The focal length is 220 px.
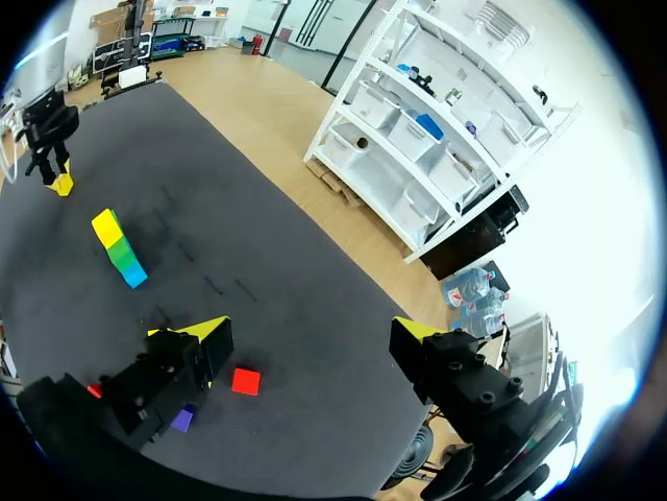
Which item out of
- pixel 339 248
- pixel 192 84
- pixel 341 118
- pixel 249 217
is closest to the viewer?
pixel 249 217

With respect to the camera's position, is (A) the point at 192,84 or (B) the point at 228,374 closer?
(B) the point at 228,374

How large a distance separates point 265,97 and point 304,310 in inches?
94.82

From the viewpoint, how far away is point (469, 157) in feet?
4.02

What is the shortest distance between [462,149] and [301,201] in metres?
1.21

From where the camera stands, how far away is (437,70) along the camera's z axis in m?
1.01

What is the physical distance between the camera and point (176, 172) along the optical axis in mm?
339

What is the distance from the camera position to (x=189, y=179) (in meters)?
0.34

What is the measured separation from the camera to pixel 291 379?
0.26 metres

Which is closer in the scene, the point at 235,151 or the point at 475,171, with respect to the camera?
the point at 235,151

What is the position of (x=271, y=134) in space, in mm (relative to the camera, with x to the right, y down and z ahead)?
(-402, -909, 1650)

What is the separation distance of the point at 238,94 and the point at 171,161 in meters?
2.11

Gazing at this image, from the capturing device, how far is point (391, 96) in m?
1.08

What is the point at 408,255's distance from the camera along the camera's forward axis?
5.137ft

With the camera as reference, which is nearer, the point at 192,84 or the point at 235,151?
the point at 235,151

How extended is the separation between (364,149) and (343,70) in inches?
83.23

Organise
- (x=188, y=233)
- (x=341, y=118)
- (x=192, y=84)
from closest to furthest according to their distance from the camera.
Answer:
(x=188, y=233), (x=341, y=118), (x=192, y=84)

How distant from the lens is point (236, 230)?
13.38 inches

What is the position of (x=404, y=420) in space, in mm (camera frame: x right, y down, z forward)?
(155, 321, 282)

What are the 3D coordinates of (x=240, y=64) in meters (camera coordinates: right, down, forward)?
(-1.180, -2.657, 2.305)

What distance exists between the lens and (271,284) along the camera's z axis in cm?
32.2

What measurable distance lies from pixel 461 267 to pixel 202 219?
1663 mm

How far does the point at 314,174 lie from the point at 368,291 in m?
1.35
